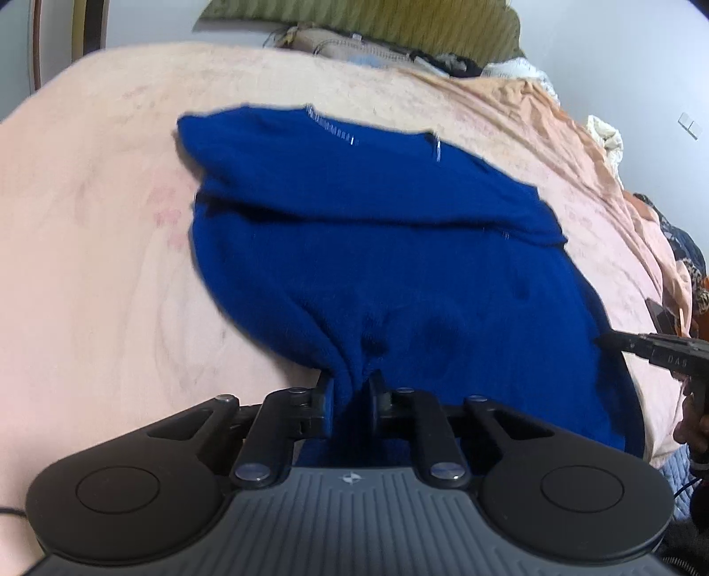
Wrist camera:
Input: I'd like the distance from the camera to the spot at pixel (251, 377).
Output: 15.6 cm
Input: how far away is the spot at pixel (549, 324) from the camera in this shot
Output: 25.7 cm
Input: Find the distance between the spot at pixel (209, 462) and the camera.
Output: 6.5 cm
Input: Please tell me the depth of the spot at pixel (350, 309) as seen from the camera.
Output: 17.2 cm
